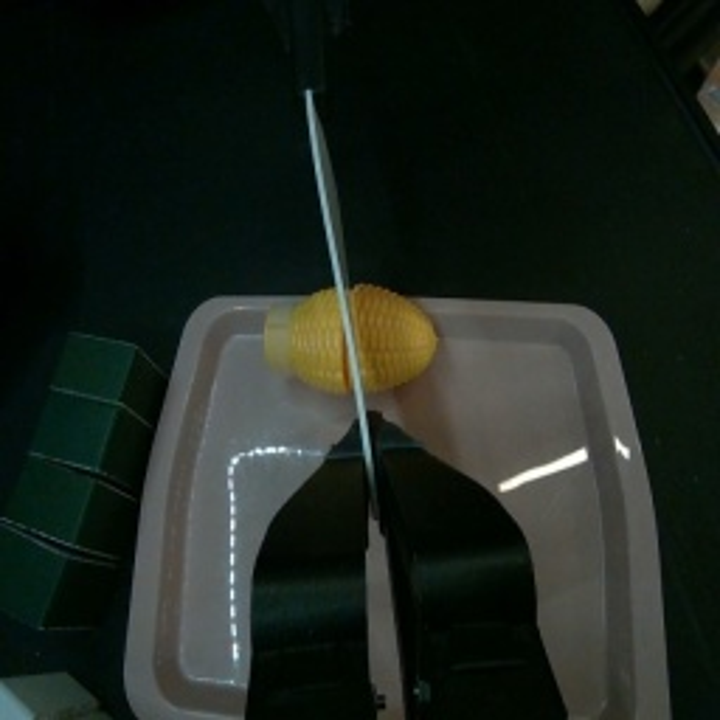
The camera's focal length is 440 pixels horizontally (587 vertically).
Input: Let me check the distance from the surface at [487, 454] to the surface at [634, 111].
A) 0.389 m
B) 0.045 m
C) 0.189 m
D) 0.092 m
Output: C)
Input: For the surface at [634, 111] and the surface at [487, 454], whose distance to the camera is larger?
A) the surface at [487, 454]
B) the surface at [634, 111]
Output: B)
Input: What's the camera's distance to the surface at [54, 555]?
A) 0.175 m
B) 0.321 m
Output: A)
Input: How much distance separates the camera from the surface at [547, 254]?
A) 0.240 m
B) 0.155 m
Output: A)
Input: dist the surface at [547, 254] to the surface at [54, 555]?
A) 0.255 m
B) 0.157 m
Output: A)
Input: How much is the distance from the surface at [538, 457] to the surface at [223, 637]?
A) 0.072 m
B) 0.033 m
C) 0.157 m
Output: C)
